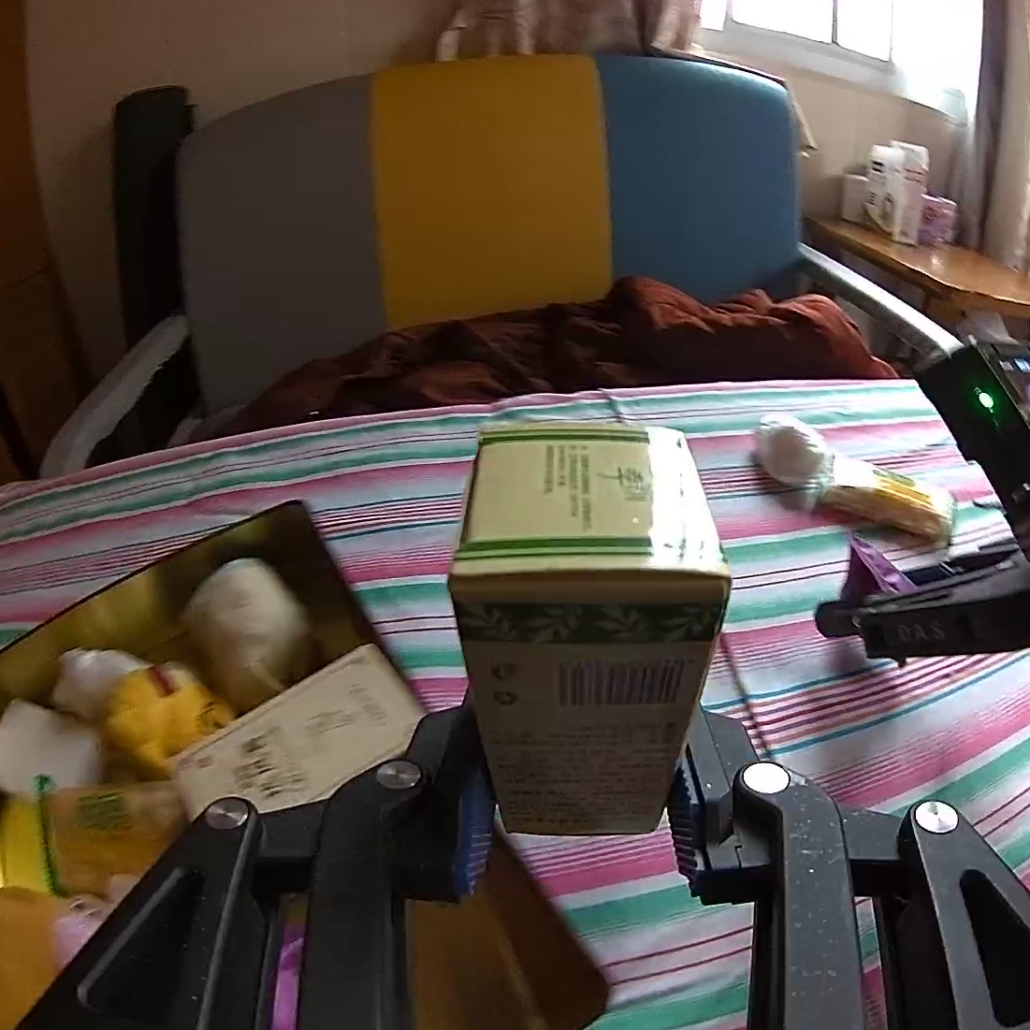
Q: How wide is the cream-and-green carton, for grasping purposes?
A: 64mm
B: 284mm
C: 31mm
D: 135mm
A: C
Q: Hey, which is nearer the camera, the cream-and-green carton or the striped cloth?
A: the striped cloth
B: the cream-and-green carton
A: B
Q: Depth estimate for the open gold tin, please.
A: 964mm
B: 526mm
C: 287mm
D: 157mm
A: C
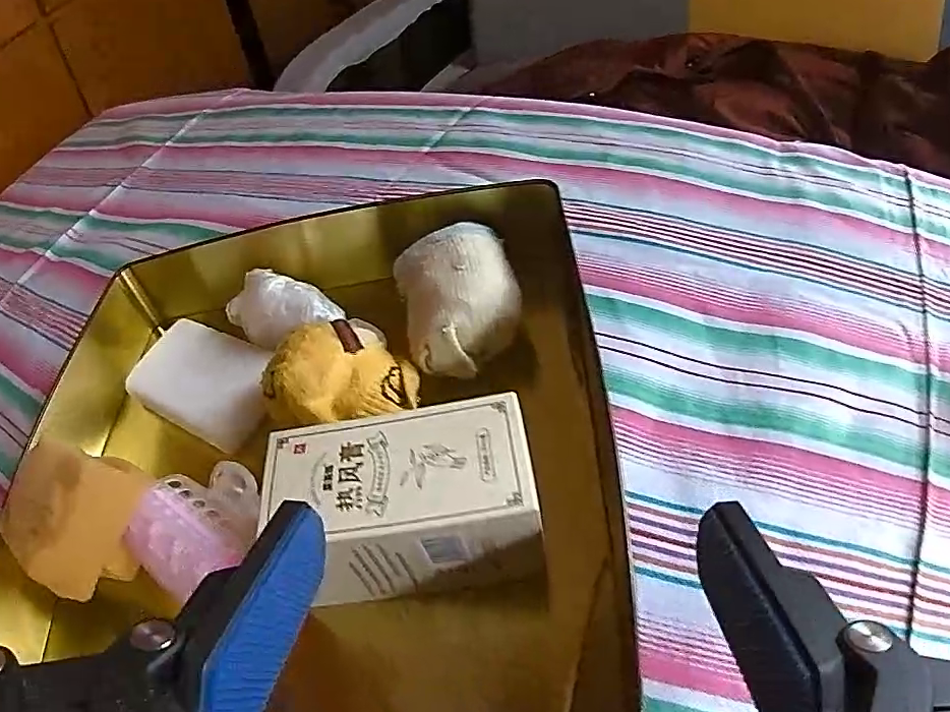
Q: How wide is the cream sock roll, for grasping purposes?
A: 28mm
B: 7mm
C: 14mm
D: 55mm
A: D
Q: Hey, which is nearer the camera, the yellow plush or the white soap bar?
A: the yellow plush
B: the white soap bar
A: A
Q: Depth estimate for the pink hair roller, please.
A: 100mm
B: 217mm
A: B
